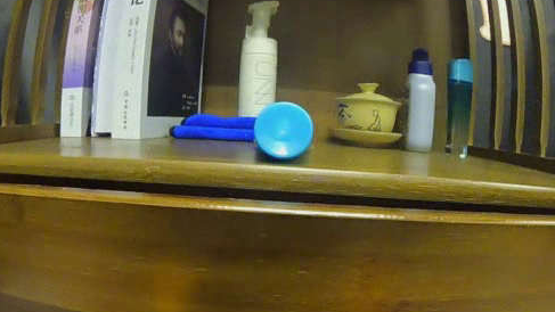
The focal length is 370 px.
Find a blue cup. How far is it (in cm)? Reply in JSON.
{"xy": [284, 130], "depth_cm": 19.1}
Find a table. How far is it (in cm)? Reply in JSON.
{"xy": [484, 183], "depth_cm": 17.8}
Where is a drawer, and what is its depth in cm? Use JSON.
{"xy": [279, 285], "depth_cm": 13.3}
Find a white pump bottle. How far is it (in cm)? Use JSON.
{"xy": [259, 62], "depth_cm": 40.3}
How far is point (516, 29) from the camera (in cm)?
30.6
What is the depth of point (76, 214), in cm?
13.3
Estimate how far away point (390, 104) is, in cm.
38.5
